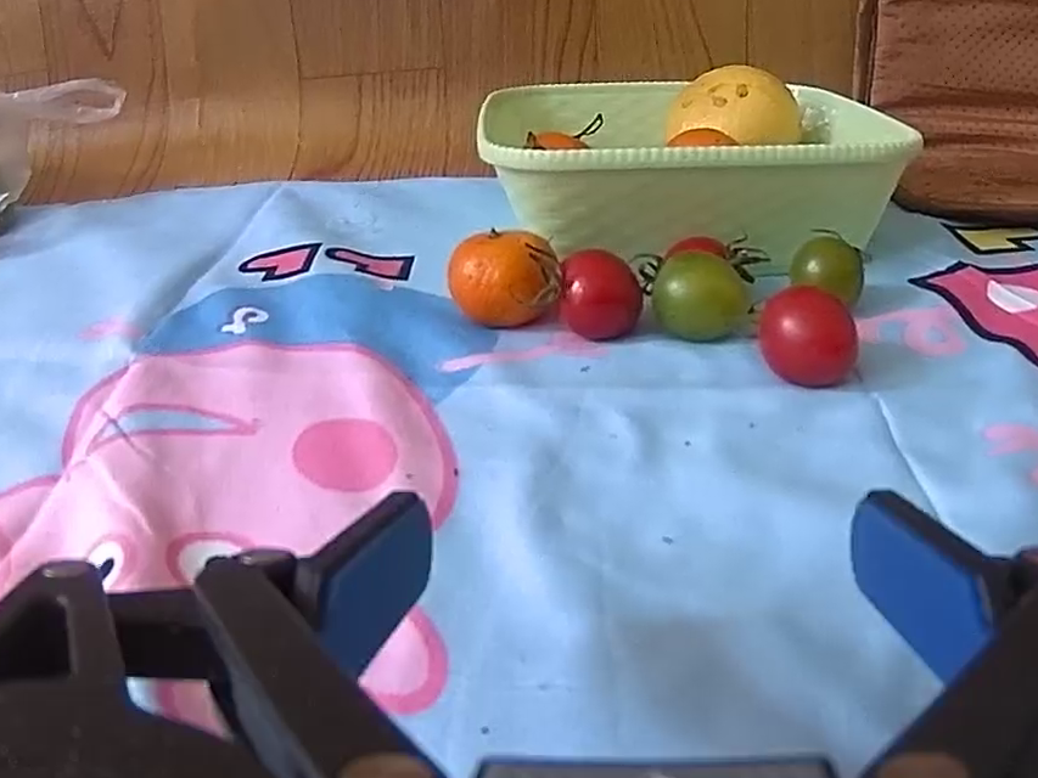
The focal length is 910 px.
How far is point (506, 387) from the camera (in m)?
0.266
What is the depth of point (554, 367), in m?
0.277
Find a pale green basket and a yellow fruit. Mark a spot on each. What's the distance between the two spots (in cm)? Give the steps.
Pale green basket: at (628, 193), depth ≈ 31.7 cm
Yellow fruit: at (742, 100), depth ≈ 41.3 cm
Difference in the image plane ≈ 7.4 cm
Depth difference = 41.3 - 31.7 = 9.6 cm
Distance = √(difference in the image plane² + depth difference²) = √(7.4² + 9.6²) = 12.1 cm
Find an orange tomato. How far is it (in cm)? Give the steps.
Position in the image: (506, 281)
Opposite edges: (447, 278), (560, 278)
Apparent span = 560 - 447 = 113 px
True span ≈ 3.9 cm
Distance from the camera = focal length × true span / apparent span = 910 × 3.9 / 113 = 31.4 cm
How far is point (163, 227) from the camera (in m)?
0.399
